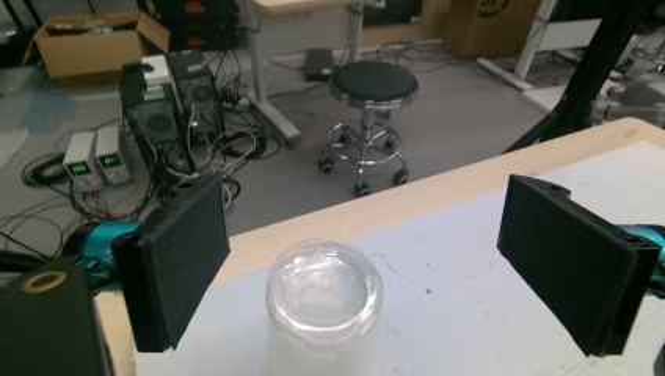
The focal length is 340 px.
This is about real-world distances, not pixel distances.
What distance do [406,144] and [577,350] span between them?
1441mm

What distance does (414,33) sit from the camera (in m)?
2.735

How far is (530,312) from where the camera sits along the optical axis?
1.099ft

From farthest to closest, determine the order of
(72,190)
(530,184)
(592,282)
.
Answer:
1. (72,190)
2. (530,184)
3. (592,282)

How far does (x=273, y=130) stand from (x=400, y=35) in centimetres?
159.6

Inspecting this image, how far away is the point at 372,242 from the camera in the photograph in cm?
39.3

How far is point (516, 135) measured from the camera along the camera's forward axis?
71.50 inches

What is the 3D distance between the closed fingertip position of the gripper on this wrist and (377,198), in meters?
0.369

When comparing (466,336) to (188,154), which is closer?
(466,336)

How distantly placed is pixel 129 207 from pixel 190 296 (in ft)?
4.736

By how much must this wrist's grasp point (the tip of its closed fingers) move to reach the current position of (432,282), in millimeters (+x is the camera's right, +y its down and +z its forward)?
(94, 92, 243)

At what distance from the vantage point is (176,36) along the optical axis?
2284 millimetres

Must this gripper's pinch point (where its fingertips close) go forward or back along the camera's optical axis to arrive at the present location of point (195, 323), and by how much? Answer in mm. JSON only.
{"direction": "forward", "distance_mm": 199}

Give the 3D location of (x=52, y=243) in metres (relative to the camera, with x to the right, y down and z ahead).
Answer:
(-0.983, 0.195, 1.183)

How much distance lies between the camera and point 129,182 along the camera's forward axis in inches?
55.50

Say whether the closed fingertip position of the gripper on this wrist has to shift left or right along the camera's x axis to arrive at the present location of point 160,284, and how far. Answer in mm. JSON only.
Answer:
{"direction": "left", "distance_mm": 44}

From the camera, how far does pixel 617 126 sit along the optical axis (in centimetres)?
65.5

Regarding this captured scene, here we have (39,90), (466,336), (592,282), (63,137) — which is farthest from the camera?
(39,90)

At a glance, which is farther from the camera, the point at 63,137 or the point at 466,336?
the point at 63,137

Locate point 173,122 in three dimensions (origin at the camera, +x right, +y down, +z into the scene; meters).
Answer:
(-0.596, -0.244, 1.266)

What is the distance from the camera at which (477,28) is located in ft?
7.861

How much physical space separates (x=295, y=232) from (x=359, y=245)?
0.086 m

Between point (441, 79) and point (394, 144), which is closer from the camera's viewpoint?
point (394, 144)

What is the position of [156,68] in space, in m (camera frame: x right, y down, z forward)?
(-0.696, -0.473, 1.331)

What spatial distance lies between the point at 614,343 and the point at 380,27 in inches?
112.02

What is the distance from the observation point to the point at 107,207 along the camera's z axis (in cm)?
130.4

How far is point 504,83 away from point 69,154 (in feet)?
8.072
